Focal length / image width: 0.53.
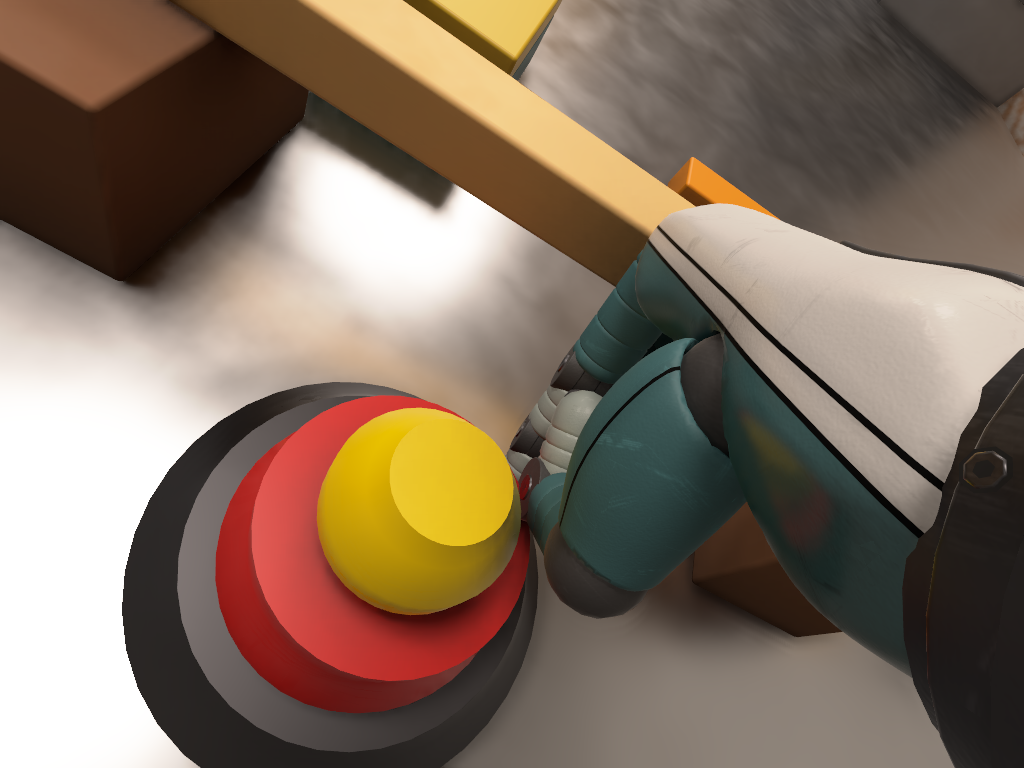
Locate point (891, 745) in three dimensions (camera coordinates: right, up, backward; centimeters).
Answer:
(16.6, -15.8, -24.3)

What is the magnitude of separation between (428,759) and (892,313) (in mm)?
152

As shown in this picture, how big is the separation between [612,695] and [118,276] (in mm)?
219

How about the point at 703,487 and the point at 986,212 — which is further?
the point at 986,212

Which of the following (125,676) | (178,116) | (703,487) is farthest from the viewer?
(178,116)

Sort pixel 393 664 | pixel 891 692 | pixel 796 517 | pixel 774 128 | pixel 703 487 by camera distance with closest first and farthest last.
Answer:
pixel 796 517, pixel 703 487, pixel 393 664, pixel 891 692, pixel 774 128

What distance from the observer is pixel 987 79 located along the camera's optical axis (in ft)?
3.715

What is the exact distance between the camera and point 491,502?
4.36 inches

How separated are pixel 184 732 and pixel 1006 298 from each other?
173 millimetres

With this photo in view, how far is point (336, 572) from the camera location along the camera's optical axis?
0.372ft

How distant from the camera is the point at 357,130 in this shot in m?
0.268

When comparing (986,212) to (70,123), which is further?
(986,212)

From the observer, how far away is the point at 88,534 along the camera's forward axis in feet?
0.492

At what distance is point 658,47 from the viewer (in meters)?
0.486

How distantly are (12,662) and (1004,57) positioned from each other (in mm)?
1624

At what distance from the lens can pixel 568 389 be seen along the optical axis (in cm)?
15.7

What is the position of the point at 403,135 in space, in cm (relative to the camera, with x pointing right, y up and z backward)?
(-3.3, 7.5, -16.6)

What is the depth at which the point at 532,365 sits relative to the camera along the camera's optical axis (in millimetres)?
250

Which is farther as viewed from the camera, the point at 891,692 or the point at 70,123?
the point at 891,692

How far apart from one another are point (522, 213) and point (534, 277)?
10.2 centimetres

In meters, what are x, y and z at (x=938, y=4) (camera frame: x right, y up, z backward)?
(0.820, 0.730, -1.068)

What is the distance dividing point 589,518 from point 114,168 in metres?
0.154

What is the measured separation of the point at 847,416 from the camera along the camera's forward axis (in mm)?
60
